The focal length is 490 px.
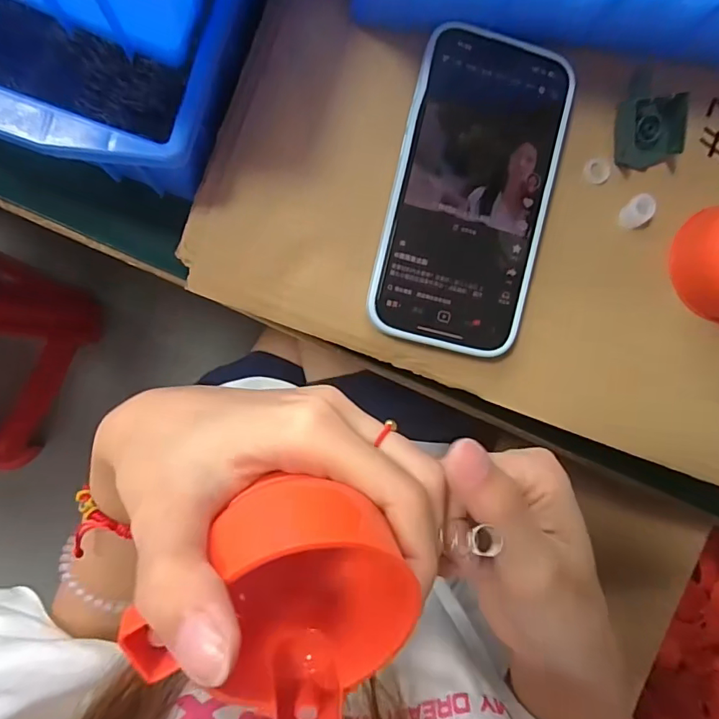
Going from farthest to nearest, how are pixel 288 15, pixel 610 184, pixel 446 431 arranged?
1. pixel 446 431
2. pixel 610 184
3. pixel 288 15

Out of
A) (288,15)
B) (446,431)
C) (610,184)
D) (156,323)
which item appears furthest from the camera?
(156,323)

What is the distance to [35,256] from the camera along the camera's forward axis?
91.5cm

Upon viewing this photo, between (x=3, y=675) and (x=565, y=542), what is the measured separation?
0.734 ft

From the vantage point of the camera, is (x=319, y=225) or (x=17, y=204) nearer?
(x=319, y=225)

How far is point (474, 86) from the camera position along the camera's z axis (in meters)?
0.23

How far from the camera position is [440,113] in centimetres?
23.2

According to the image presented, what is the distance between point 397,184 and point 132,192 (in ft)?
0.48

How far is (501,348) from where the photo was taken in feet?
0.79

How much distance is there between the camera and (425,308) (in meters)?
0.23

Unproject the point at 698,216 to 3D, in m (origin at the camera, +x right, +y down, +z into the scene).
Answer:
(0.177, -0.075, 0.255)

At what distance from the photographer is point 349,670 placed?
0.15 metres

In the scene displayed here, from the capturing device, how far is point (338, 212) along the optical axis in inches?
9.35

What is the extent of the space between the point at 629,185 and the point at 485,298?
0.10 meters

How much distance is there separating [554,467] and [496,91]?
6.97 inches

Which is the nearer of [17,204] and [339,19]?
[339,19]

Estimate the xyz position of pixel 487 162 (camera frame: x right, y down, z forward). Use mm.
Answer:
(61, -94, 235)

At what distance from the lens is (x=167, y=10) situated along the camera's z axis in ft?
0.60

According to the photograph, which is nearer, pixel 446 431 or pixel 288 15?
pixel 288 15

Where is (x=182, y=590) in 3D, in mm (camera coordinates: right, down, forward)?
(-40, 52, 110)

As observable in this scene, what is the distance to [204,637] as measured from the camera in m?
0.10

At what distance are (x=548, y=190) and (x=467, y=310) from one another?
2.78 inches
